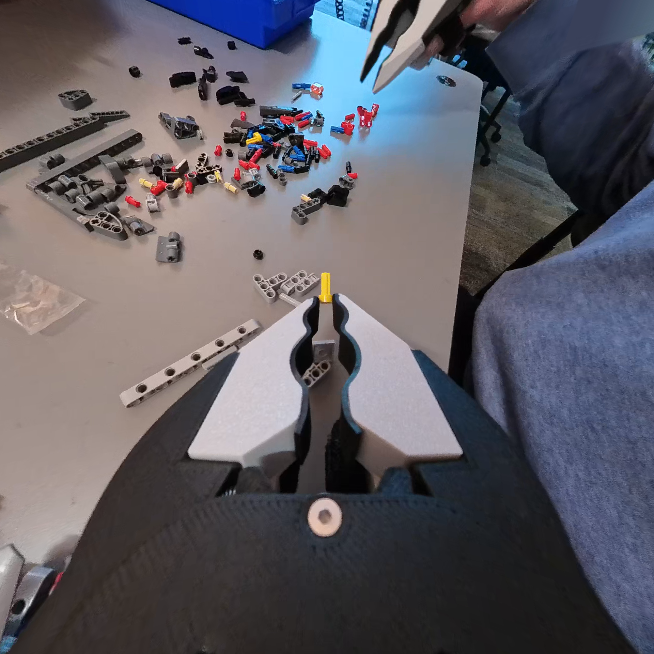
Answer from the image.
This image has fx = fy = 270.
In the comparison between the long light grey beam seen at (191, 357) and the surface at (144, 213), the closer to the camera is the long light grey beam seen at (191, 357).
Comparing the surface at (617, 594) and the grey table seen at (389, 219), the more distant object is the grey table seen at (389, 219).
Looking through the camera, the yellow pin seen at (325, 285) is about 14.7 cm away.
Of the surface at (183, 203) and the plastic bag seen at (32, 300), nearest the camera position is the plastic bag seen at (32, 300).
